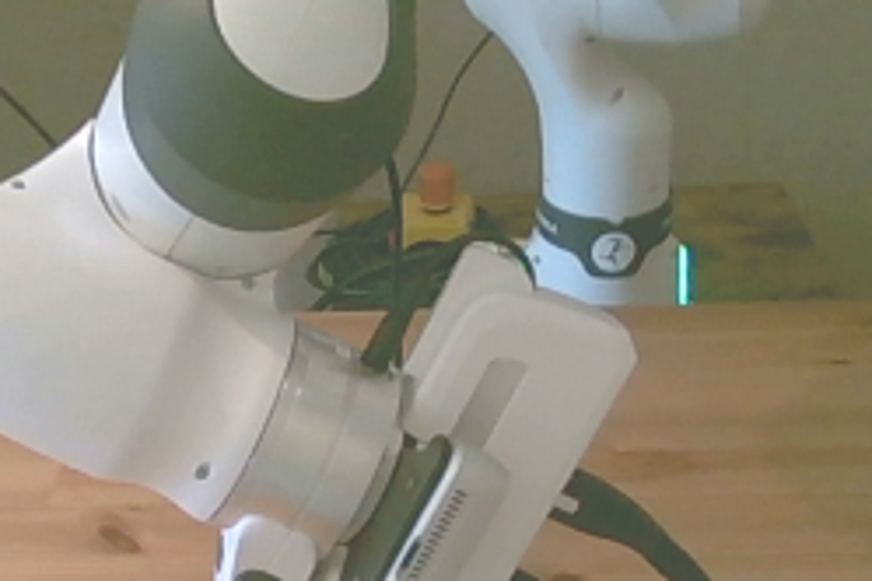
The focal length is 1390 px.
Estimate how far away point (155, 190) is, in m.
0.49
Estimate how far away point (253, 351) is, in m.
0.51
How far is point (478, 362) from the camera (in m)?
0.53
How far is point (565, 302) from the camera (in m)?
0.54
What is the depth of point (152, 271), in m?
0.51
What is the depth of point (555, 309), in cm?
52.7
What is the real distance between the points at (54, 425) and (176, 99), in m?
0.13
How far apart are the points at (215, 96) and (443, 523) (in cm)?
19.6
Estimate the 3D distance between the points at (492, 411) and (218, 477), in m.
0.11
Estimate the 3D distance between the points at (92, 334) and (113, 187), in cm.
6.6
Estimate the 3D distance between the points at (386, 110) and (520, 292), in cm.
9.5
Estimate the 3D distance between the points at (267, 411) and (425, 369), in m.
0.06
